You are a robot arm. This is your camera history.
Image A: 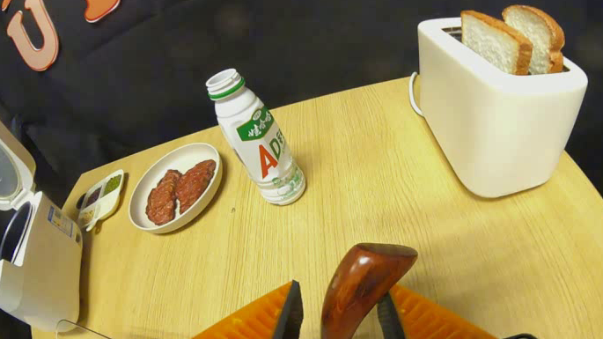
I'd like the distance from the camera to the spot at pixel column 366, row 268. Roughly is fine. 11 cm.
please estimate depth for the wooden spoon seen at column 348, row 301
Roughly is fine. 11 cm.
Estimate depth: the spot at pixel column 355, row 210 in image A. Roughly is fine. 32 cm.
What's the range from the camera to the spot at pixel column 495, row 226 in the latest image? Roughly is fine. 24 cm.
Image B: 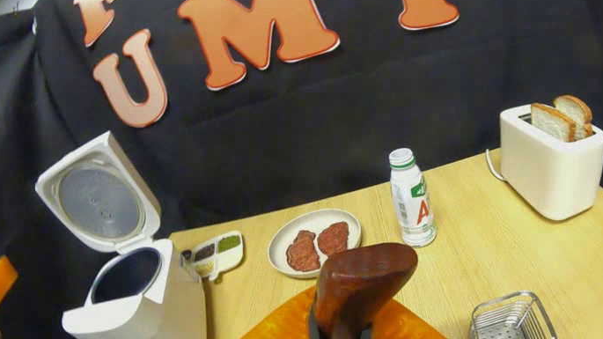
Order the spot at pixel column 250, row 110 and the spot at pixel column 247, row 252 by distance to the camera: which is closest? The spot at pixel column 247, row 252.
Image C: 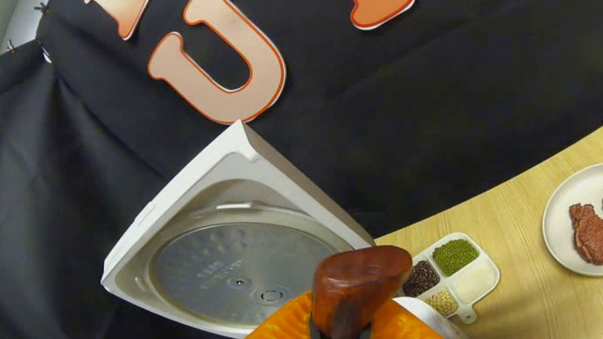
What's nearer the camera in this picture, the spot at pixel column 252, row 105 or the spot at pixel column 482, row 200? The spot at pixel column 482, row 200.
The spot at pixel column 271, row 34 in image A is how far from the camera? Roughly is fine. 52 cm.
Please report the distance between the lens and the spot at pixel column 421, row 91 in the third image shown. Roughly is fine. 47 cm.
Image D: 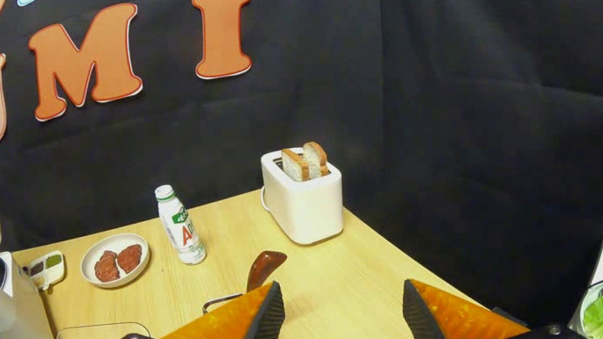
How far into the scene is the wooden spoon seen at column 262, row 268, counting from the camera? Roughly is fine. 27 cm.
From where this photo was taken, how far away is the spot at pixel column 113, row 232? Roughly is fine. 62 cm.
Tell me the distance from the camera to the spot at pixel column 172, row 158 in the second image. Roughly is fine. 84 cm.
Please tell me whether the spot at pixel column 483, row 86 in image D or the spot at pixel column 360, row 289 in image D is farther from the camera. The spot at pixel column 483, row 86 in image D.
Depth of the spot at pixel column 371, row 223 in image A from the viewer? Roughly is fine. 30 cm.
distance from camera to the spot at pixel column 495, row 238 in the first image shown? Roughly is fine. 23 cm.
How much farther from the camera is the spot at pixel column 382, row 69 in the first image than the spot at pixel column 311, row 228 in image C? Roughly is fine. 39 cm.
